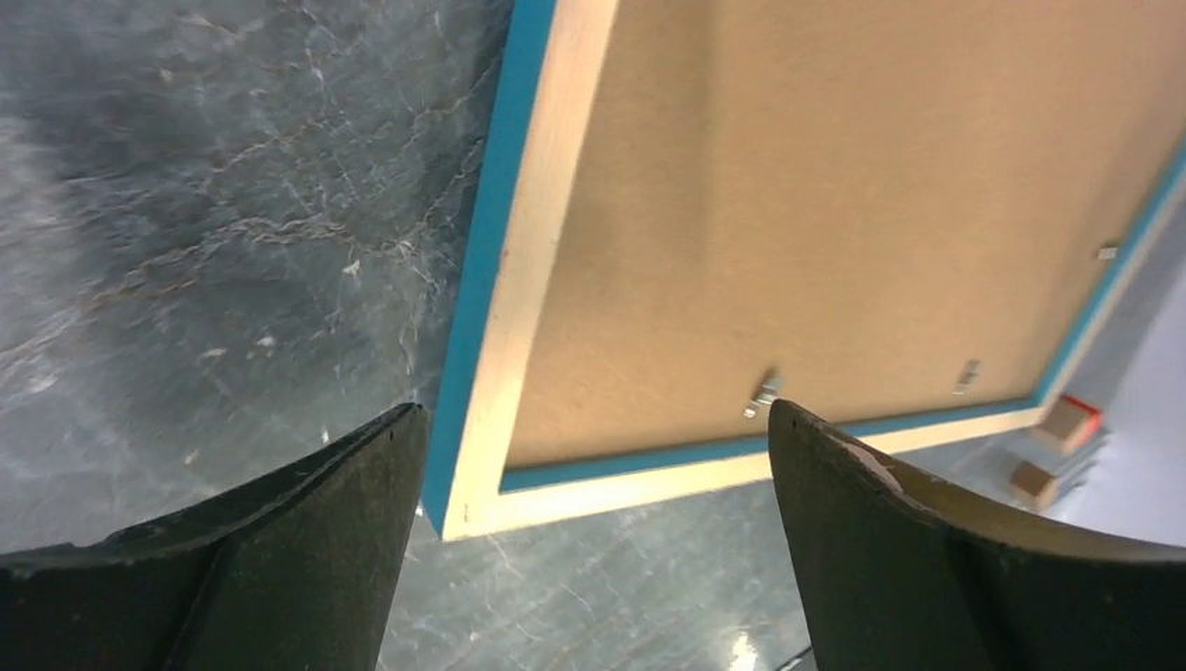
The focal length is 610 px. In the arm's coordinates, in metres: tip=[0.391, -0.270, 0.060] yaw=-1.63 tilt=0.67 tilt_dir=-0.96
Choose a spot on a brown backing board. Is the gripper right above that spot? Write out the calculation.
Brown backing board: at (866, 168)
Going straight down, the gripper lands at: (533, 355)
Gap right in the image ~ 0.133 m
Gap up in the image ~ 0.038 m
Image right, in the arm's axes = (cos(yaw), sin(yaw)) = (cos(-1.63), sin(-1.63)) = (-0.059, -0.998)
Image up, in the arm's axes = (-sin(yaw), cos(yaw)) = (0.998, -0.059)
Move = gap right * image right + gap up * image up = 0.133 * (-0.059, -0.998) + 0.038 * (0.998, -0.059) = (0.030, -0.135) m
New position = tip + move = (0.391, -0.270) + (0.030, -0.135) = (0.421, -0.405) m
Distance to move = sqrt(0.030**2 + (-0.135)**2) = 0.138 m
Lined up (within 0.02 m)? 0.138 >= 0.02, so no
